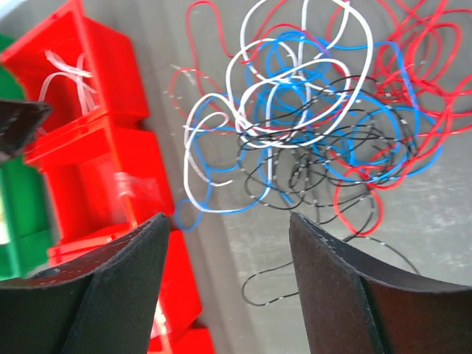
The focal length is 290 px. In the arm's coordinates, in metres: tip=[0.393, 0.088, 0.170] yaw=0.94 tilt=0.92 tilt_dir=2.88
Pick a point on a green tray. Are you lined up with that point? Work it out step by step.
Green tray: pixel (23, 217)
Spot straight below the gripper: (296, 195)
Error right in the image ≈ -0.374 m
Error up in the image ≈ -0.046 m
Image right, in the arm's axes = (cos(yaw), sin(yaw)) = (cos(0.94), sin(0.94)) = (0.590, 0.808)
Image up, in the arm's axes = (-sin(yaw), cos(yaw)) = (-0.808, 0.590)
Move = error right × image right + error up × image up = -0.374 × (0.590, 0.808) + (-0.046) × (-0.808, 0.590) = (-0.183, -0.329) m
Target = tip + move = (0.393, 0.088) + (-0.183, -0.329) = (0.210, -0.241) m
Distance to move = √((-0.183)² + (-0.329)²) = 0.376 m
Lined up (within 0.02 m)? 0.376 ≥ 0.02, so no
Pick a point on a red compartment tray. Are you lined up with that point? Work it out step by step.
Red compartment tray: pixel (94, 206)
Spot straight below the gripper: (296, 195)
Error right in the image ≈ -0.281 m
Error up in the image ≈ -0.029 m
Image right, in the arm's axes = (cos(yaw), sin(yaw)) = (cos(0.94), sin(0.94)) = (0.590, 0.808)
Image up, in the arm's axes = (-sin(yaw), cos(yaw)) = (-0.808, 0.590)
Move = error right × image right + error up × image up = -0.281 × (0.590, 0.808) + (-0.029) × (-0.808, 0.590) = (-0.142, -0.244) m
Target = tip + move = (0.393, 0.088) + (-0.142, -0.244) = (0.251, -0.156) m
Distance to move = √((-0.142)² + (-0.244)²) = 0.282 m
Lined up (within 0.02 m)? 0.282 ≥ 0.02, so no
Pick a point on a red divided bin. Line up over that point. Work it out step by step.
Red divided bin: pixel (68, 33)
Spot straight below the gripper: (296, 195)
Error right in the image ≈ -0.237 m
Error up in the image ≈ 0.172 m
Image right, in the arm's axes = (cos(yaw), sin(yaw)) = (cos(0.94), sin(0.94)) = (0.590, 0.808)
Image up, in the arm's axes = (-sin(yaw), cos(yaw)) = (-0.808, 0.590)
Move = error right × image right + error up × image up = -0.237 × (0.590, 0.808) + 0.172 × (-0.808, 0.590) = (-0.279, -0.090) m
Target = tip + move = (0.393, 0.088) + (-0.279, -0.090) = (0.114, -0.002) m
Distance to move = √((-0.279)² + (-0.090)²) = 0.293 m
Lined up before moving (within 0.02 m)? 0.293 ≥ 0.02, so no
